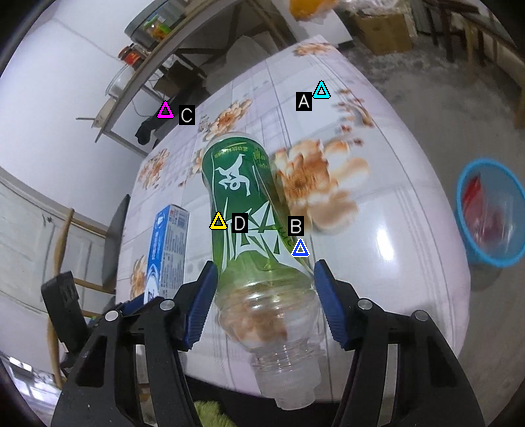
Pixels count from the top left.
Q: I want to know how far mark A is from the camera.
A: The z-distance from the camera to mark A is 212 mm.
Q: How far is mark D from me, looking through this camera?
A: The estimated depth of mark D from the camera is 132 mm.
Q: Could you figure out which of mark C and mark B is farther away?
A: For mark C versus mark B, the deeper object is mark C.
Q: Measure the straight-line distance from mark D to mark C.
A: The Euclidean distance from mark D to mark C measures 1104 mm.
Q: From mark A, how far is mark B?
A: In the real scene, mark A and mark B are separated by 196 mm, point to point.
